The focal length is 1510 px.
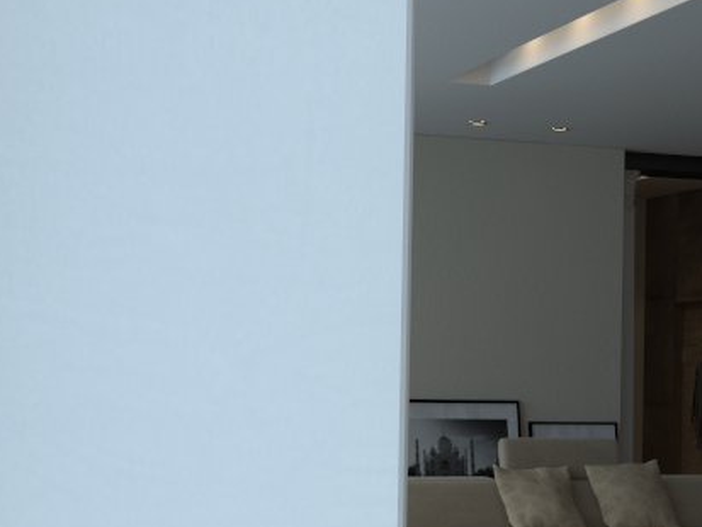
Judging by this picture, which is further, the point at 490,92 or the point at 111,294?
the point at 490,92

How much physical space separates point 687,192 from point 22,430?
44.2 feet

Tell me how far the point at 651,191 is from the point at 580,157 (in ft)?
9.81

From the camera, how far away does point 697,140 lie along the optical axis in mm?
10642

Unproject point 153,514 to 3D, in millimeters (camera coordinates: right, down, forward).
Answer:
(-81, 104, 619)

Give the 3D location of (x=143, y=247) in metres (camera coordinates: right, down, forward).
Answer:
(-0.09, -0.01, 0.63)

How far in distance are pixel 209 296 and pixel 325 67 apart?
0.11 m

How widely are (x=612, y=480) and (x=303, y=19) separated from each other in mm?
8659

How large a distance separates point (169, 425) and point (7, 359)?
0.23 feet

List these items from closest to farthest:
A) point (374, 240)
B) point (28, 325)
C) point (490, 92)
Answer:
1. point (28, 325)
2. point (374, 240)
3. point (490, 92)

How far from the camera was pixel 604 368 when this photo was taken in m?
11.0

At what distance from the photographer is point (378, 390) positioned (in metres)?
0.65

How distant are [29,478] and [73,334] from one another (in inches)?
2.4

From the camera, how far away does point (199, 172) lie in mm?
634

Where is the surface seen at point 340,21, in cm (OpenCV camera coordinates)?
(0, -10, 66)

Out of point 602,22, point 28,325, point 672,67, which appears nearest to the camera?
point 28,325

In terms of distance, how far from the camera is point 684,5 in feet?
22.1

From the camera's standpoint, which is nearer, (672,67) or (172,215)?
(172,215)

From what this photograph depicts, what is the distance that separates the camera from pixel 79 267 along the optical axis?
0.62m

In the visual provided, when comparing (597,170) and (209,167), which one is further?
(597,170)

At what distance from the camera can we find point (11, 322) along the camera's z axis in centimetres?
61

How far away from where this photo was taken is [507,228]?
10.8 m

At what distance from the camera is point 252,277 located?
0.64 metres
